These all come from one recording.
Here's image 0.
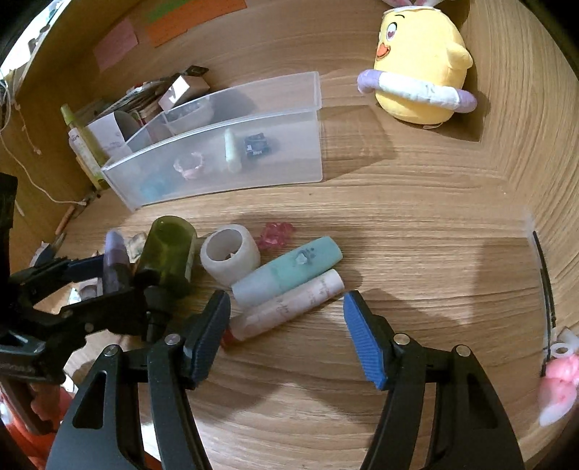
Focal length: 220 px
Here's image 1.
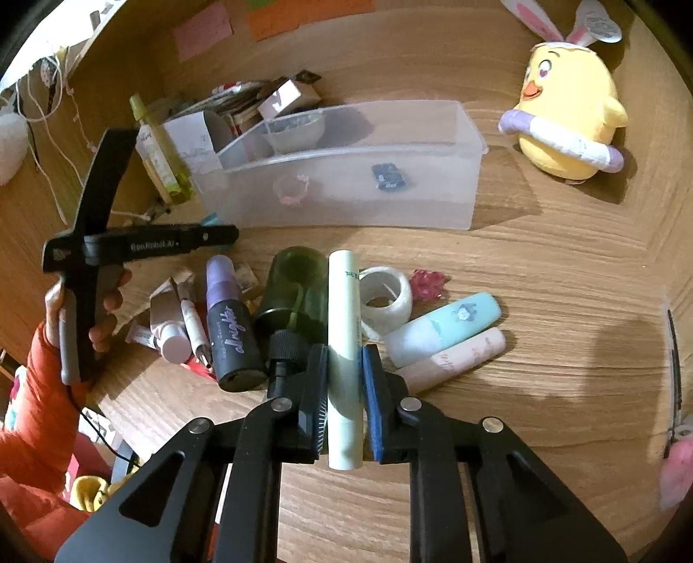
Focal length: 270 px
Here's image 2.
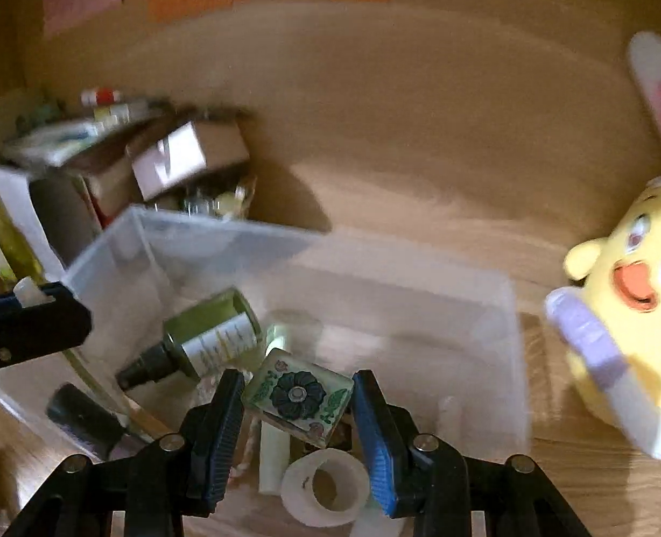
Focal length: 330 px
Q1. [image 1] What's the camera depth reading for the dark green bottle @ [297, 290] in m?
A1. Approximately 0.142m

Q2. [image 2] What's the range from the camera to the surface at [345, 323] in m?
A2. Approximately 0.232m

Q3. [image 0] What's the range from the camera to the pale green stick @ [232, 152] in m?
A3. Approximately 0.179m

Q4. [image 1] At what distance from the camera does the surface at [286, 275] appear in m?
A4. Approximately 0.150m

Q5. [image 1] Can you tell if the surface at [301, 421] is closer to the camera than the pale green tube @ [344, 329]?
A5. Yes

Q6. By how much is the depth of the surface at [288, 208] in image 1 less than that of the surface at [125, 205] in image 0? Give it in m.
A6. 0.044m

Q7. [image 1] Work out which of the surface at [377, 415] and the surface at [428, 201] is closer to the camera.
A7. The surface at [377, 415]

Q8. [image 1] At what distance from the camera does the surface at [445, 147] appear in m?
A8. Approximately 0.147m

